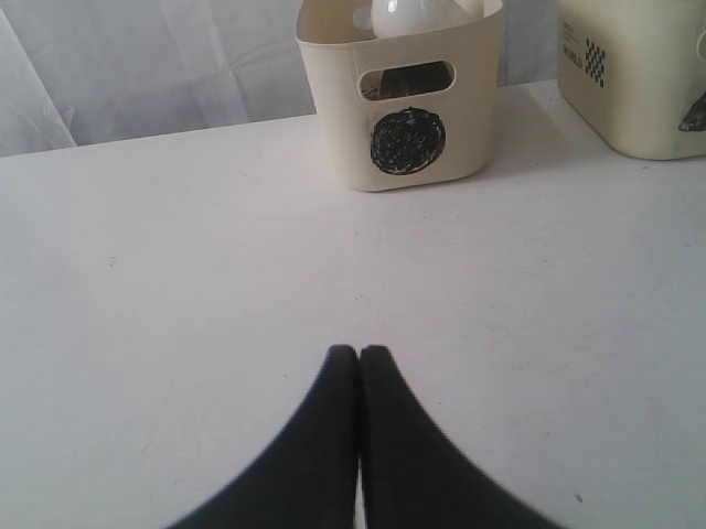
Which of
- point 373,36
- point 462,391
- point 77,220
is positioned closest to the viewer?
point 462,391

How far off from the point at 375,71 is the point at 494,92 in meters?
0.11

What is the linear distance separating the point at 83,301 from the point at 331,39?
38.4 cm

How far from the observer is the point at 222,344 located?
1.225ft

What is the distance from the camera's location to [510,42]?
707mm

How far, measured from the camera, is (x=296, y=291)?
41.0cm

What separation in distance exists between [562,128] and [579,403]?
35.7cm

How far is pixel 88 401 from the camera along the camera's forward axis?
0.35 m

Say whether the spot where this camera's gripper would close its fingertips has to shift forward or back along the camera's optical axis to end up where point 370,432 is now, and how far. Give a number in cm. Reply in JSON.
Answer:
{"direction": "back", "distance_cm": 3.6}

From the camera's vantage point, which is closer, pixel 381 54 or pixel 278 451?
pixel 278 451

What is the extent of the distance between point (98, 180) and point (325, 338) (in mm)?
412

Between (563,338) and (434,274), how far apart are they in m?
0.10

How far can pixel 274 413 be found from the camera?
0.32m

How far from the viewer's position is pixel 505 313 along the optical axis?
0.36 m

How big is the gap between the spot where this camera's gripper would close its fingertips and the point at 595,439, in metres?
0.21

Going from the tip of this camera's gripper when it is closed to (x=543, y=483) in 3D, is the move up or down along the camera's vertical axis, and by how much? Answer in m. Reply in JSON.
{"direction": "down", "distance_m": 0.084}

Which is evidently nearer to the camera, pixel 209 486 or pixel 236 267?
pixel 209 486

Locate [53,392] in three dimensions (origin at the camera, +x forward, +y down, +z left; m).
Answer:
(0.358, 0.100, 0.194)

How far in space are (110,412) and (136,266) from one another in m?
0.17

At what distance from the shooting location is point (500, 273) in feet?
1.29

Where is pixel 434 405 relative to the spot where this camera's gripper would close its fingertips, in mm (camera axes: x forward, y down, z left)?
(187, 61, -45)

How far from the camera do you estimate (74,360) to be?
0.38 m

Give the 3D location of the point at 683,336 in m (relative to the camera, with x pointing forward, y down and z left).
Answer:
(0.323, 0.057, -0.195)

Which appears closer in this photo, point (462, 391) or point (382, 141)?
point (462, 391)

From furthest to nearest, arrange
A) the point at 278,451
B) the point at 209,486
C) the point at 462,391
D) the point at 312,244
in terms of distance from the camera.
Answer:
the point at 312,244
the point at 462,391
the point at 209,486
the point at 278,451

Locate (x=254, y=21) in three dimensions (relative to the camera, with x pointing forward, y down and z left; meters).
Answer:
(0.708, -0.284, 0.126)

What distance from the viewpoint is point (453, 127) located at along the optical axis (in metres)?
0.47
